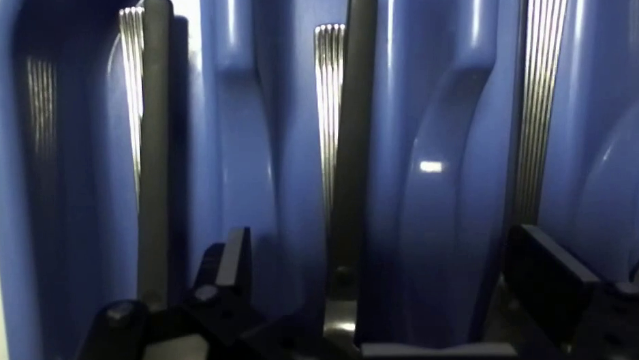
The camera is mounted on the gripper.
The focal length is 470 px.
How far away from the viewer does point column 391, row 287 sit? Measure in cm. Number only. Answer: 18.3
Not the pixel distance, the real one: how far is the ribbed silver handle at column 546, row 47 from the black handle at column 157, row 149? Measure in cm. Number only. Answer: 14.3
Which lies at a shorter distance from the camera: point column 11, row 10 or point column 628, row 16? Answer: point column 11, row 10
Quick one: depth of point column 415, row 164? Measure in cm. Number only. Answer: 17.0
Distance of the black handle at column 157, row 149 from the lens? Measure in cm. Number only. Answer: 16.0
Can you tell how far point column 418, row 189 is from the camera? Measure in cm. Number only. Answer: 17.4
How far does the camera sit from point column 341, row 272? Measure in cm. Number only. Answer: 17.3
